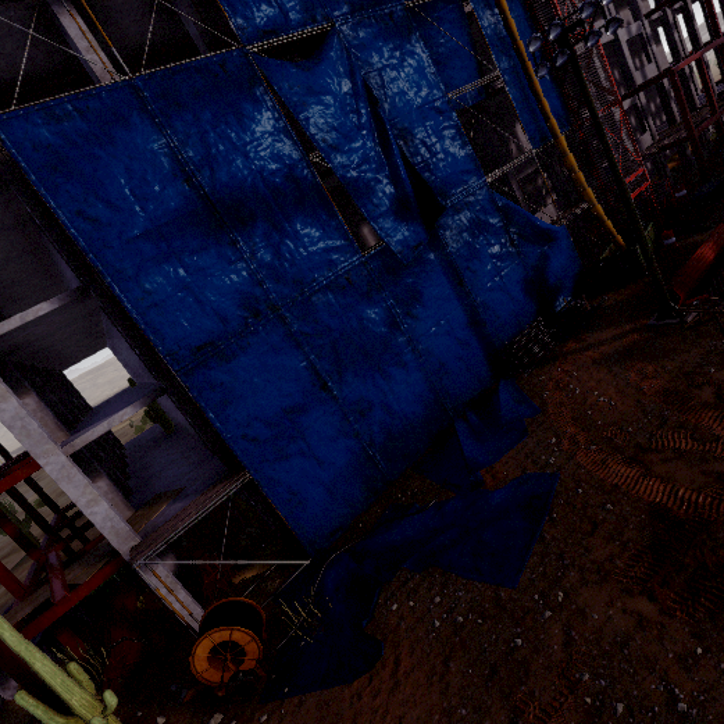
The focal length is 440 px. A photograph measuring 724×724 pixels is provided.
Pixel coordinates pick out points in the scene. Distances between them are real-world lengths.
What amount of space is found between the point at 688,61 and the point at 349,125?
80.1 feet

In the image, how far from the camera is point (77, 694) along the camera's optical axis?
12046mm

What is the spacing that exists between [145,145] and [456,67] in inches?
581

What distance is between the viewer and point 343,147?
54.8 feet

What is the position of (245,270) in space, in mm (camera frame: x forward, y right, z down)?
(15122, -3849, -3067)

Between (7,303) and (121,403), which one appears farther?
(7,303)

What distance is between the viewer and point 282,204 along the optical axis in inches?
623

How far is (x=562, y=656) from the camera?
333 inches

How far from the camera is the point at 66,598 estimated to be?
47.3 ft

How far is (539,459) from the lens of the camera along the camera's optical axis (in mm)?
13889

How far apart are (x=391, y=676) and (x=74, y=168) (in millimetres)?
15609

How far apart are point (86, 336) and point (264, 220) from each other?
15770 mm

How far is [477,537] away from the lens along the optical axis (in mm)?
12210

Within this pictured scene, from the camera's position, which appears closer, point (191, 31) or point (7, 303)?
point (191, 31)

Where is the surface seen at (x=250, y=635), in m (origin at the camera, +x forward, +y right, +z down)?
(11.98, -2.90, 7.24)

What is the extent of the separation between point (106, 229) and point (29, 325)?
4406mm

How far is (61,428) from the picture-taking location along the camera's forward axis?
1749 centimetres

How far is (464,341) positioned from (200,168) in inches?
477

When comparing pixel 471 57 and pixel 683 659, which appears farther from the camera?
pixel 471 57

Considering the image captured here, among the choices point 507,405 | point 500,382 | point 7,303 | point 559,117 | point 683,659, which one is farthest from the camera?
point 7,303

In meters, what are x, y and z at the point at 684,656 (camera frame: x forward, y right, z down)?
(7.35, 5.58, 5.09)

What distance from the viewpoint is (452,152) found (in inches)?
771

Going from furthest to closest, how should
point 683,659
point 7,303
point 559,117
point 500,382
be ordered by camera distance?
1. point 7,303
2. point 559,117
3. point 500,382
4. point 683,659
